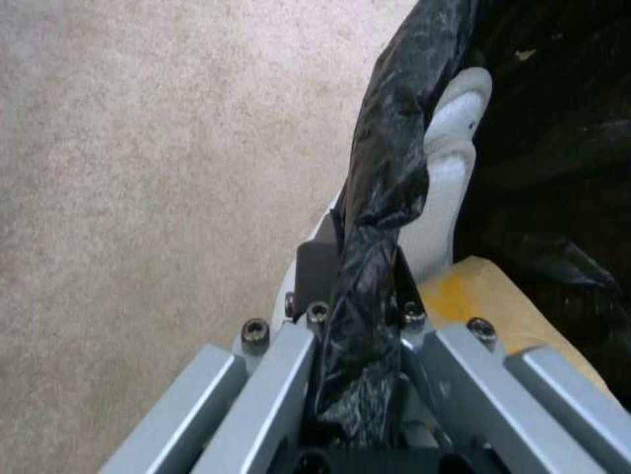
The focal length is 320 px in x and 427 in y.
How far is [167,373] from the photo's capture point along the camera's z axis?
352mm

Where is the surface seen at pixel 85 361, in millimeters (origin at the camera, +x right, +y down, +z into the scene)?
(-238, 99, 335)

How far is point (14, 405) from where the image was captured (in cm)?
31.0

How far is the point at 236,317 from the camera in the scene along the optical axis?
392mm

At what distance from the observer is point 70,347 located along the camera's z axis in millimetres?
336

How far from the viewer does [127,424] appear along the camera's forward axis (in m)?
0.33

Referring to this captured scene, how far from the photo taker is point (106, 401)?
1.076 ft

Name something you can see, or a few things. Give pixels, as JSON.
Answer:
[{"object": "crinkly black bag", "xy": [381, 198]}]

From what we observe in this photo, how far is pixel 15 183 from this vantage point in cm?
37.8

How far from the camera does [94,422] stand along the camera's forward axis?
320mm

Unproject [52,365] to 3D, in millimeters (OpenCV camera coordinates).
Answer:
(-265, 100, 328)
